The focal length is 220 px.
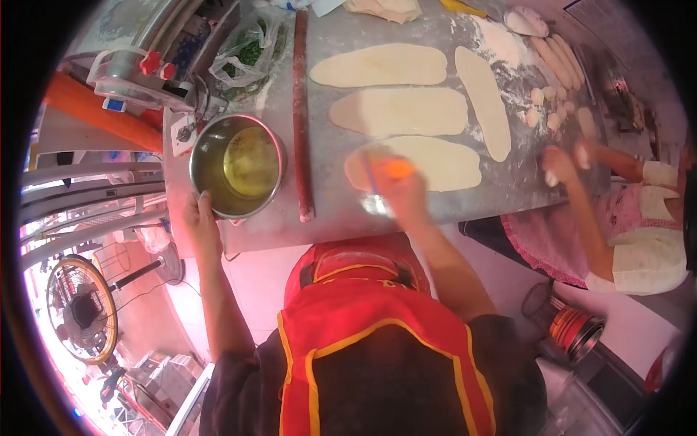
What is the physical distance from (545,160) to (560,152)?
0.188 ft

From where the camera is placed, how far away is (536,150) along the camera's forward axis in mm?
488

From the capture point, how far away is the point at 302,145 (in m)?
0.434

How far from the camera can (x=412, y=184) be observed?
1.097 feet

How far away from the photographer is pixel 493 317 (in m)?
0.267

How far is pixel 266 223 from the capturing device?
1.594 ft

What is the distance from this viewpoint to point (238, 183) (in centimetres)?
36.4

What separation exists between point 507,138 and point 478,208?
0.700ft

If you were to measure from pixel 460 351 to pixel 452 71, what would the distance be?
582 mm

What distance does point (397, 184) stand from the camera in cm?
33.8

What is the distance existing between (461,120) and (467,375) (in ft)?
1.680

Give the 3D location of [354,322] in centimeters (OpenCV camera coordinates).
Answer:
(-0.8, 9.8, 20.0)

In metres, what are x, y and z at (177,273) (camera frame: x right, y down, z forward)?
(-1.373, 0.387, 1.188)

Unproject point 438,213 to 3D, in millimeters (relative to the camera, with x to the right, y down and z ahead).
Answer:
(180, -18, 507)

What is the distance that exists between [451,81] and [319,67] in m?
0.319

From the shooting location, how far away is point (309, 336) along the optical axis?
199 mm

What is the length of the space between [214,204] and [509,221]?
964 mm

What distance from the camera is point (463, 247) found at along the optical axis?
1453mm
